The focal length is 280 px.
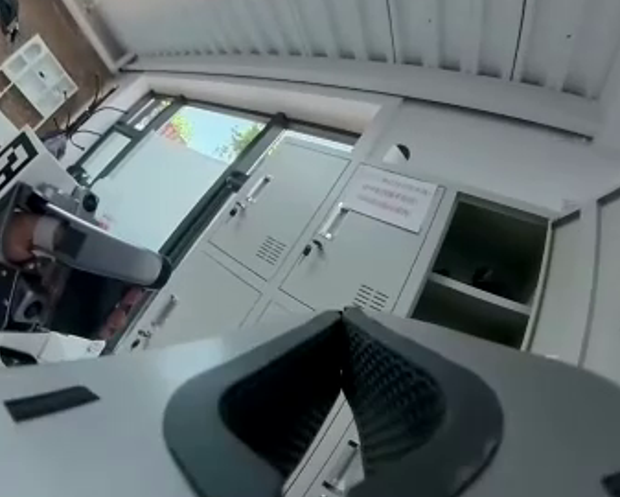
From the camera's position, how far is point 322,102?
177.8 centimetres

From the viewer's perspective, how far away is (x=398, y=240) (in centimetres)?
65.1

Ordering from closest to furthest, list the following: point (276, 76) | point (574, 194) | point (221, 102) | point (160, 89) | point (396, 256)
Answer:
point (396, 256) < point (574, 194) < point (276, 76) < point (221, 102) < point (160, 89)

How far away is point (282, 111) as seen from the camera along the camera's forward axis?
2.155 m

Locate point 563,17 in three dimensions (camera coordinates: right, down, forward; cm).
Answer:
(118.4, -99.6, 66.9)

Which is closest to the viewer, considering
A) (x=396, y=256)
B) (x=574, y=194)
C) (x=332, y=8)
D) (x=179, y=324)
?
(x=396, y=256)

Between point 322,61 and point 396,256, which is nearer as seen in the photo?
point 396,256

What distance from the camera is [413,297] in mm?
587

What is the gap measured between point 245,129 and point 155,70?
2.029 meters

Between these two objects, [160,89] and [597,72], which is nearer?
[597,72]

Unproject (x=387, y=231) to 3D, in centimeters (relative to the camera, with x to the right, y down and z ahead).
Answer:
(18.9, -3.9, 66.9)

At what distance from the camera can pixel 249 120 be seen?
96.13 inches

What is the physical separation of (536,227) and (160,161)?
298.0 cm

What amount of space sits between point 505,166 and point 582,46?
76.6 centimetres

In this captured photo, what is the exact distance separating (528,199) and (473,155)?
0.355m

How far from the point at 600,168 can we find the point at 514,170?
48.5cm

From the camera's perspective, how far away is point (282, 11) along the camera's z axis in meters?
1.554

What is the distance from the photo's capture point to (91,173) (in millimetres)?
2911

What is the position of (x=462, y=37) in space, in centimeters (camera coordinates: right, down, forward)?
(83.5, -111.9, 108.4)

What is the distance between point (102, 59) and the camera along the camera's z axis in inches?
132.27

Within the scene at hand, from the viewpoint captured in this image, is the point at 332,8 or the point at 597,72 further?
the point at 332,8

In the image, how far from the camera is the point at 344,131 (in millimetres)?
1934

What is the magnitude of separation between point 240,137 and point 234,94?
443mm
